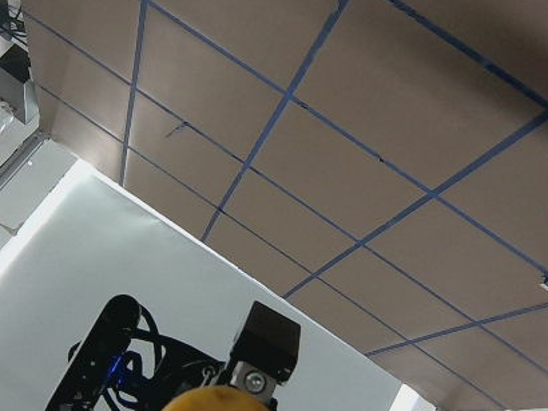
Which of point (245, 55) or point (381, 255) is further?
point (381, 255)

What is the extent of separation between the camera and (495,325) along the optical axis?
109.6 cm

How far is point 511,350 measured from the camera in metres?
1.137

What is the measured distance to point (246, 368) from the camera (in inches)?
10.55

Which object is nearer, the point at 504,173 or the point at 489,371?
the point at 504,173

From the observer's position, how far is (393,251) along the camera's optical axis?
1066mm

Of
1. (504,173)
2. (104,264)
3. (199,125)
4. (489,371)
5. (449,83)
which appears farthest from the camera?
(104,264)

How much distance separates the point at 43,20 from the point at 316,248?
0.643 metres

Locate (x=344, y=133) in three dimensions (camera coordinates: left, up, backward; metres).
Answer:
(-0.096, 0.100, -0.872)

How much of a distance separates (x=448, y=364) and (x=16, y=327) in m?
1.468

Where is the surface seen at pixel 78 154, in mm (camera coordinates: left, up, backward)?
(466, 121, -1445)

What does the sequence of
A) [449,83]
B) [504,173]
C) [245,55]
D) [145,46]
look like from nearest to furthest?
[449,83], [504,173], [245,55], [145,46]

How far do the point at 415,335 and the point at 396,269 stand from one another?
0.845 feet

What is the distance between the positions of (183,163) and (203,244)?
333 mm

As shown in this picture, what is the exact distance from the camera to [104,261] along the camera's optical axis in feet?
7.309

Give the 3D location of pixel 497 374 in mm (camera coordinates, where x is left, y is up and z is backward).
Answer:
(-430, -326, -1242)

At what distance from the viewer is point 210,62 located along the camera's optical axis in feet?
2.916

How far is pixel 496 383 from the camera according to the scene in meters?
1.287

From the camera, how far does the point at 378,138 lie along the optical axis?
841 millimetres

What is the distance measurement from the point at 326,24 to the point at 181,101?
36.6 centimetres

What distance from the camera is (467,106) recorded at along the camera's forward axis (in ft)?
2.355

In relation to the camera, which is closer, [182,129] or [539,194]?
[539,194]

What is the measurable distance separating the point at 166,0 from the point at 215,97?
17.7cm
